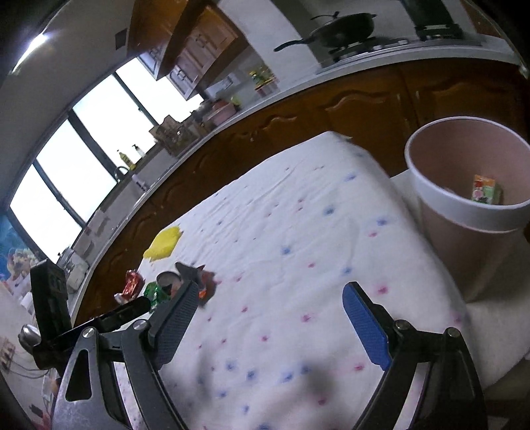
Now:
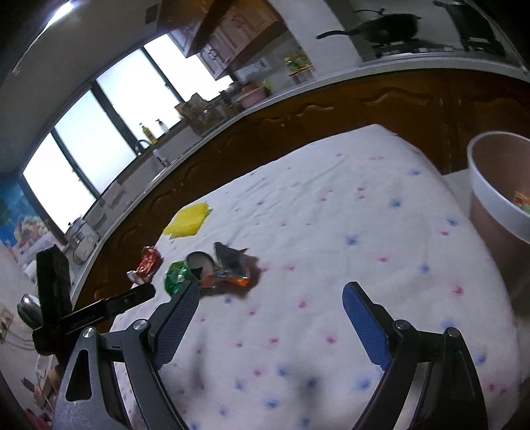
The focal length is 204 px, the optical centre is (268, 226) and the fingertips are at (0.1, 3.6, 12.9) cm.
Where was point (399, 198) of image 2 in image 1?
[332, 206]
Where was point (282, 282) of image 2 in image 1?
[231, 291]
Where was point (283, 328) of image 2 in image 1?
[230, 330]
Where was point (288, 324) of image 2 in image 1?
[234, 326]
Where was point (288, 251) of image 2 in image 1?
[237, 265]
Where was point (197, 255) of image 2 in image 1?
[167, 275]
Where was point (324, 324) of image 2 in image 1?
[260, 325]
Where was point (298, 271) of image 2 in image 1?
[243, 281]
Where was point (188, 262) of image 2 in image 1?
[158, 281]
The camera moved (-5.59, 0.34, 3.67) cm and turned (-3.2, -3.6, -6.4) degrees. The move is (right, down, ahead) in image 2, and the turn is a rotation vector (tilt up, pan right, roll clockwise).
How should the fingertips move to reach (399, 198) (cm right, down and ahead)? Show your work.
Same point in image 1: (332, 206)
Lens distortion: too large to triangulate
Depth by eye ≈ 20.7 cm
Right of the camera ≈ 15.8 cm
Down from the camera ≈ -3.4 cm
From the fingertips = (right, down, depth) - fingertips = (15.8, -3.4, 20.7) - (0.1, 3.6, 12.9) = (15.7, -7.0, 7.8) cm
If I closed now, would that point be between the fingertips? no
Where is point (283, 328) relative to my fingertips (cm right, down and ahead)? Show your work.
Same point in image 1: (230, 330)
Lens distortion: too large to triangulate
Depth by eye ≈ 17.6 cm
Right of the camera ≈ 1.4 cm
Down from the camera ≈ 9.7 cm
From the fingertips = (right, down, depth) - fingertips = (1.4, 9.7, 17.6) - (0.1, 3.6, 12.9) = (1.3, 6.1, 4.7) cm
If I closed now, would that point be between the fingertips? no
